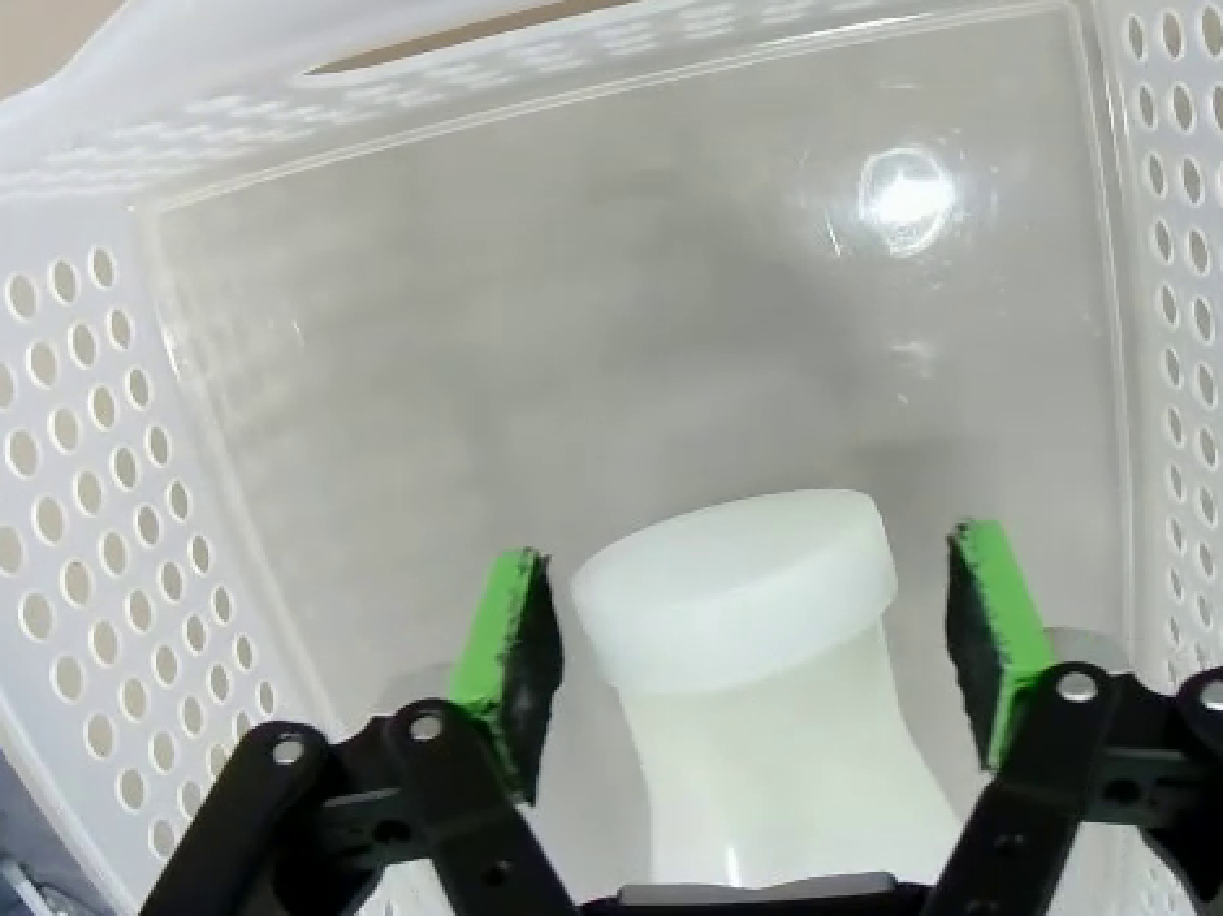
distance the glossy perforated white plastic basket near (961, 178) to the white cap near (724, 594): 8.4 cm.
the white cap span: 4.9 cm.
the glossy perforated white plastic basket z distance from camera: 16.3 cm.
